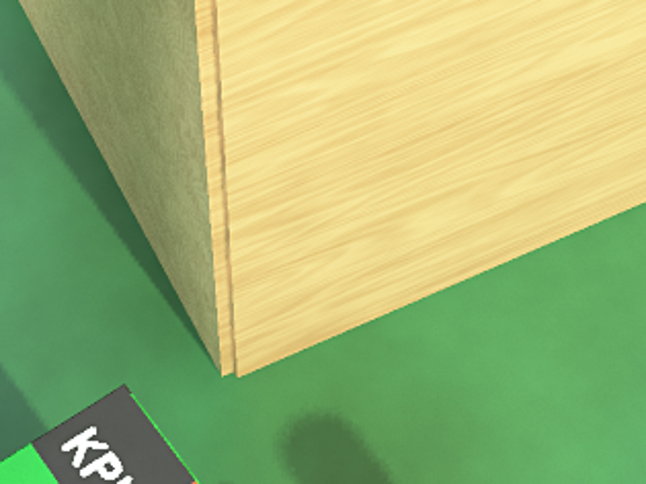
The segment joining the surface at column 113, row 173 and the surface at column 546, row 163 has a length of 20.3 centimetres.
The segment joining the surface at column 177, row 222 and the surface at column 499, row 177 has a length of 13.2 centimetres.
The segment joining the surface at column 265, row 478 and the surface at column 175, row 105 has a length of 18.2 centimetres.
